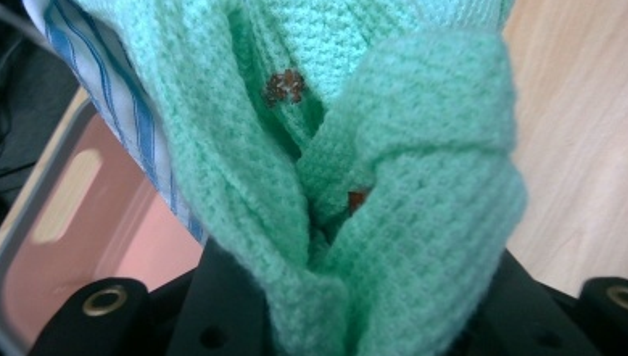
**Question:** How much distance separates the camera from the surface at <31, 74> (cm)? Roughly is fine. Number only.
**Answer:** 120

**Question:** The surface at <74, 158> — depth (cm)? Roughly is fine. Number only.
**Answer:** 26

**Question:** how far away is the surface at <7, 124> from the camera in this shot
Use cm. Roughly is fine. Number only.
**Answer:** 119

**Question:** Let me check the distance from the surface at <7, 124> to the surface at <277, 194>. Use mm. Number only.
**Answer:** 1552

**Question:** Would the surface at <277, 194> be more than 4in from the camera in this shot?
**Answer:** No

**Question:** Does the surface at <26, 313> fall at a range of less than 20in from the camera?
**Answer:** Yes

